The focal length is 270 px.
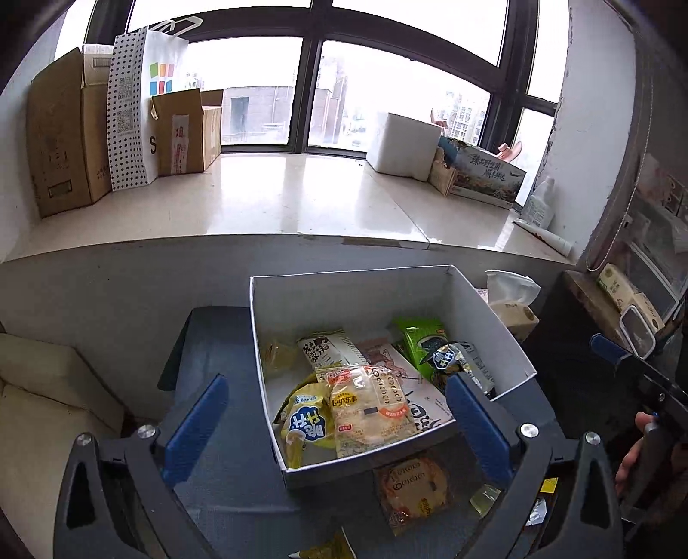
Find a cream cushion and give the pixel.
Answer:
(43,387)

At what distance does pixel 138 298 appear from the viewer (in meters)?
0.35

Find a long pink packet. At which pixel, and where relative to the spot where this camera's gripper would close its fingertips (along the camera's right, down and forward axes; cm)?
(394, 357), offset (7.4, 4.5, 21.6)

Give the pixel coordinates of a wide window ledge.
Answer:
(280,202)

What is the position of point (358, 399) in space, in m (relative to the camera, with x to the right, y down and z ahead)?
(0.018, 0.095, 0.236)

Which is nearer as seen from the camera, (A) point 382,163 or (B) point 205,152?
(B) point 205,152

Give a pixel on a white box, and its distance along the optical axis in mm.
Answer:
(353, 301), 352 mm

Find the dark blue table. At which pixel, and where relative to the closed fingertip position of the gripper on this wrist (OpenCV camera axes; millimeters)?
(215,340), offset (-181, 27, 223)

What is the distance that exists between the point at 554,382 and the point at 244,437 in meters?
1.14

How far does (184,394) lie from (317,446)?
0.594 ft

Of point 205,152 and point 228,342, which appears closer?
point 228,342

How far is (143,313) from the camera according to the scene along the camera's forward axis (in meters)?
0.37

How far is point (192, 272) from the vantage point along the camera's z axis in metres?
0.35

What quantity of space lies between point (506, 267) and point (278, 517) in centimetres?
56.9

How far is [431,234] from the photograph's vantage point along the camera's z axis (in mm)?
424

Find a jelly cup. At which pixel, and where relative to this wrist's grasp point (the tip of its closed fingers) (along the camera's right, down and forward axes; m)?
[277, 355], offset (-0.080, 0.039, 0.200)

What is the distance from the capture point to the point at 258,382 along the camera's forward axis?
0.32 m

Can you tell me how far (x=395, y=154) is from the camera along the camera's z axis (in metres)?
0.64

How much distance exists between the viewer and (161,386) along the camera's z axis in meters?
0.48

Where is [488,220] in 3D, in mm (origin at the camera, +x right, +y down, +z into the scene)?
(375, -196, 571)

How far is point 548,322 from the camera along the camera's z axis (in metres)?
0.69

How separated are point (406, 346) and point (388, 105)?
797 millimetres

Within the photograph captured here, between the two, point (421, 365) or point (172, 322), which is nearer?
point (421, 365)
